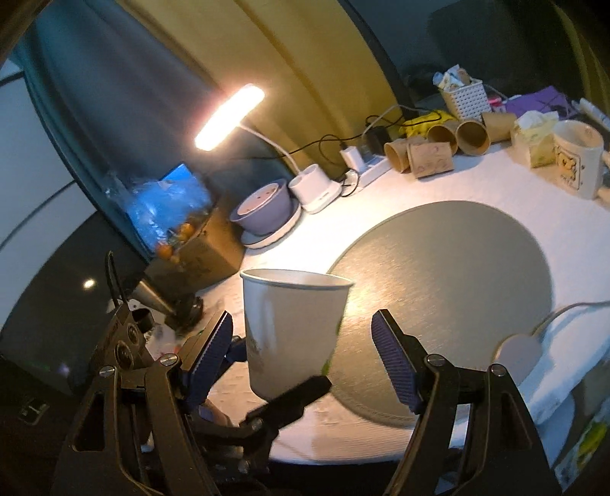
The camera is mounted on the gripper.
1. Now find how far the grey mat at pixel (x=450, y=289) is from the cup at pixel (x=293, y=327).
Just about 19.7 cm.
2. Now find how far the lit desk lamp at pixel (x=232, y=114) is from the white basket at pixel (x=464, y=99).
Just about 48.7 cm.
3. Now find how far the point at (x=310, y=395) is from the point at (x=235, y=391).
Just about 22.9 cm.
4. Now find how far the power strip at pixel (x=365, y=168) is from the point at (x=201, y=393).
Just about 53.3 cm.
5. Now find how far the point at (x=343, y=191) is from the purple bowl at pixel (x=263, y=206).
Just about 19.1 cm.
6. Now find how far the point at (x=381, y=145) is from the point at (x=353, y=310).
Just about 39.2 cm.
